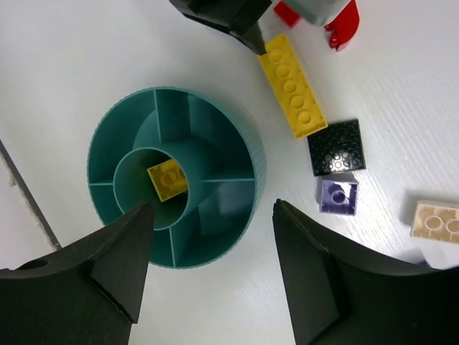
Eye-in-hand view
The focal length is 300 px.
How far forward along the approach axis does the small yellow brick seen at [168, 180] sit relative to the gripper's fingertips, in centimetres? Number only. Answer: 8.4
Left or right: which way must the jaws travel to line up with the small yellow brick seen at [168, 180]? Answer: left
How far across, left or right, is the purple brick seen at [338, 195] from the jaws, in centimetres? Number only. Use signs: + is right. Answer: +11.5
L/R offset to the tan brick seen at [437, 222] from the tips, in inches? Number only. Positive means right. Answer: +7.6
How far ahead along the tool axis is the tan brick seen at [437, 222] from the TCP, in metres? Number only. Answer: 0.049
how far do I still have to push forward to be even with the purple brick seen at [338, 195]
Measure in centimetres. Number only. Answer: 7.9
